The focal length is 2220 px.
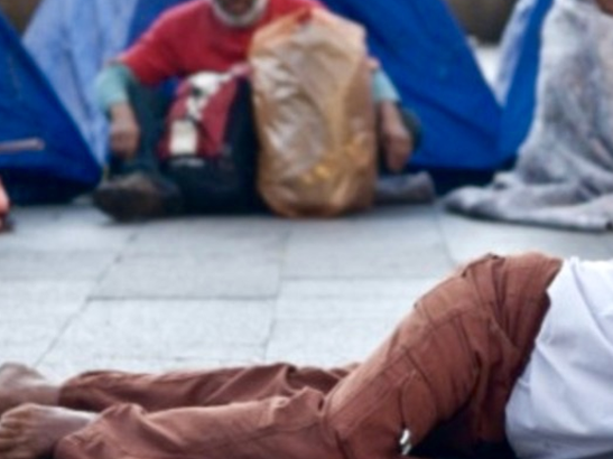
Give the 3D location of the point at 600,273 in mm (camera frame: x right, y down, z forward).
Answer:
(576, 87, 4334)

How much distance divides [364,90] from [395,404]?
4707mm

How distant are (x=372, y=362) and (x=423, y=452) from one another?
360 mm

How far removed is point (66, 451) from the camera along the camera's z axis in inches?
173

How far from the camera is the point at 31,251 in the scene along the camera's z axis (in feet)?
25.7

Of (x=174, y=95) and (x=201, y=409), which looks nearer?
(x=201, y=409)

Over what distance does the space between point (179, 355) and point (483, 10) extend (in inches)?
557

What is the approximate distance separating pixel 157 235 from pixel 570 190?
1.60 metres

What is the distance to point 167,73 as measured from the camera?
29.5ft

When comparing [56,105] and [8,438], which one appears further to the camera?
[56,105]

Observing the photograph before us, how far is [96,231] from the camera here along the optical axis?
27.6ft

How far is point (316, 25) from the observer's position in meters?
8.81

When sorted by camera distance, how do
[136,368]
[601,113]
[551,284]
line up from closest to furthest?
[551,284] < [136,368] < [601,113]

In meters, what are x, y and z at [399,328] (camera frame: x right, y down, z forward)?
(0.18, 0.19, 4.31)

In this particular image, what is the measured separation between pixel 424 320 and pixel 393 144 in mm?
4656

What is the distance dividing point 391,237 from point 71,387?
11.2 feet

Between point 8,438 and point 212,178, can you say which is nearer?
point 8,438

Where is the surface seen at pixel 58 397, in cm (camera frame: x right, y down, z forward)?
(-53, 36, 477)

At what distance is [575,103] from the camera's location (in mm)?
8643

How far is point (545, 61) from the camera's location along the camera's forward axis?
28.6ft

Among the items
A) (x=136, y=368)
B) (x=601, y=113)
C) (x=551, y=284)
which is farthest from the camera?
(x=601, y=113)

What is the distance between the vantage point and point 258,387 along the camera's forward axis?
468 cm

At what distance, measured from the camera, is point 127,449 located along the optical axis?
437 centimetres
